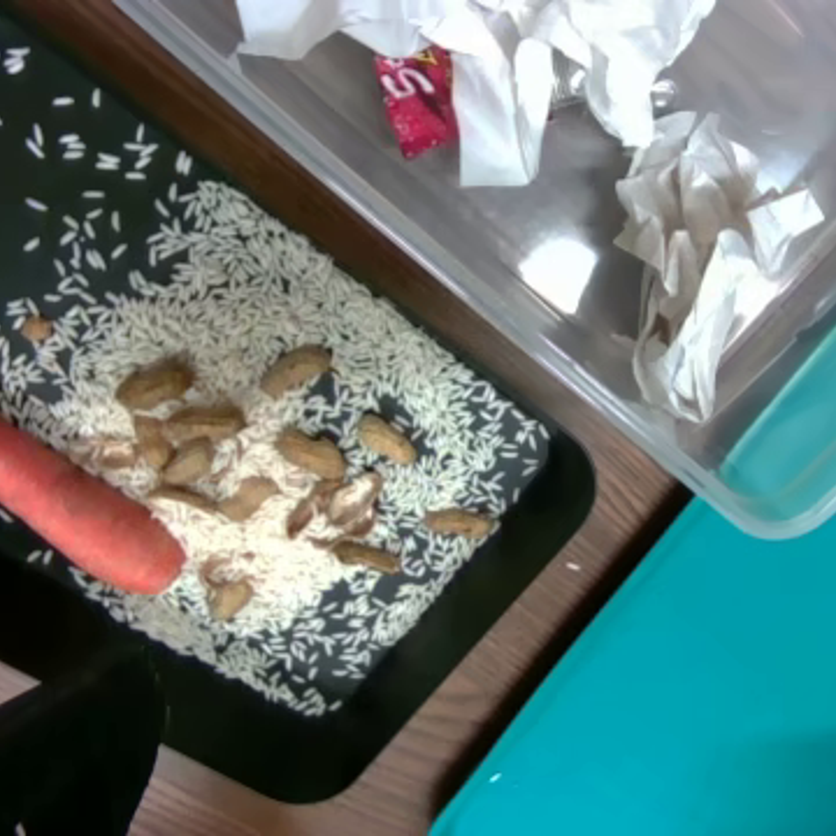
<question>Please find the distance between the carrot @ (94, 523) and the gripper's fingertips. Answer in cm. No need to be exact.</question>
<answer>23</answer>
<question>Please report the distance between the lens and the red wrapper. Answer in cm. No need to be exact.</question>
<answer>22</answer>
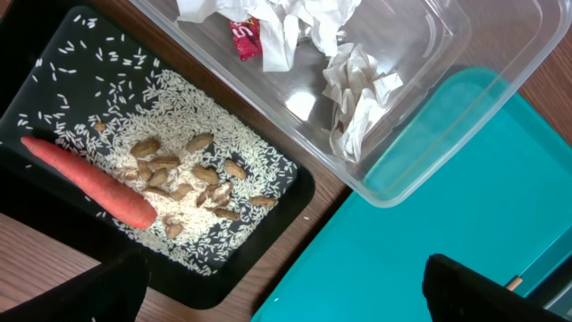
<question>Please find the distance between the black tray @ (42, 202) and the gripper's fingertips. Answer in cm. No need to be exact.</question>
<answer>29</answer>
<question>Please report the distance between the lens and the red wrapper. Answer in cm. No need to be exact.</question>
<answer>22</answer>
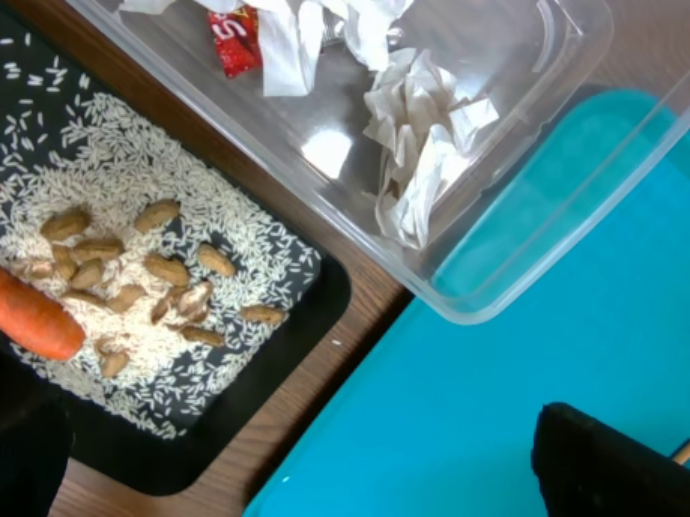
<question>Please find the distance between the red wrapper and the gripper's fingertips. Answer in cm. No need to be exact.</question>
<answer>19</answer>
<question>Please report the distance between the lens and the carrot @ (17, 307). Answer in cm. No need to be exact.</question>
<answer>27</answer>
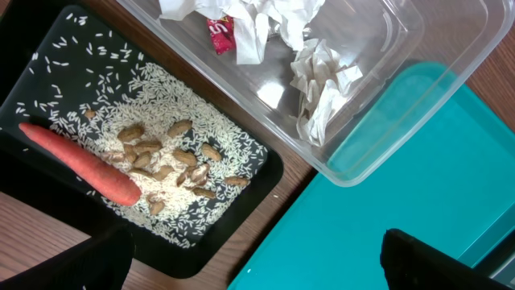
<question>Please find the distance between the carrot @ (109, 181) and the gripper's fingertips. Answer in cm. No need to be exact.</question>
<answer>23</answer>
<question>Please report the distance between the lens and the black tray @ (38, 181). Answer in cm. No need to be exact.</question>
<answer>27</answer>
